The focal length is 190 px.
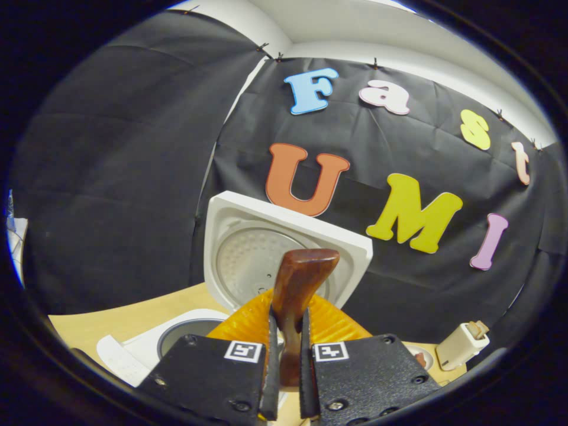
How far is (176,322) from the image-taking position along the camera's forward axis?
0.229 m

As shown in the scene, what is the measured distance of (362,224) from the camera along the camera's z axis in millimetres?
697

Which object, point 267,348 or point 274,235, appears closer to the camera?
point 267,348

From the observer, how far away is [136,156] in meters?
0.609

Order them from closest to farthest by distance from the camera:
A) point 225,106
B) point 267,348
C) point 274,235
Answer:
point 267,348 < point 274,235 < point 225,106

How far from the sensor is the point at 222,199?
0.787ft

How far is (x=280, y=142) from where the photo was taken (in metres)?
0.769

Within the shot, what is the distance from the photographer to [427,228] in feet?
1.992

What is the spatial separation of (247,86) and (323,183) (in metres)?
0.744

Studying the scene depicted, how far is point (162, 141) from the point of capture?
2.051ft

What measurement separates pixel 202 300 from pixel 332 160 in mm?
742

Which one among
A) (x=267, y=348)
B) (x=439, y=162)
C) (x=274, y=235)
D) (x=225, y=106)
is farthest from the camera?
(x=225, y=106)

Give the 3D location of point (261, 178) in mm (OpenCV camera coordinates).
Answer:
(-97, -164, 794)

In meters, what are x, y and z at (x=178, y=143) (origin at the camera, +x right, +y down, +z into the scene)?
(-0.441, -0.334, 0.663)

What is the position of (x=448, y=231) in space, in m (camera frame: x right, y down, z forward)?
(0.682, 0.080, 0.564)

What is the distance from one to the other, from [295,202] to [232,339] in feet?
2.299

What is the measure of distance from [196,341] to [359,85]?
104.9 centimetres

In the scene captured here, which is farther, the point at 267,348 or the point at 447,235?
the point at 447,235

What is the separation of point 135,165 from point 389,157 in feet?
3.482

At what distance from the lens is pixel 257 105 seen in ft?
2.660

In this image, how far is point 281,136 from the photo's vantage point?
770 millimetres

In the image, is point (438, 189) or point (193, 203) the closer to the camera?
point (438, 189)

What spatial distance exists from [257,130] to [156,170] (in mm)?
495
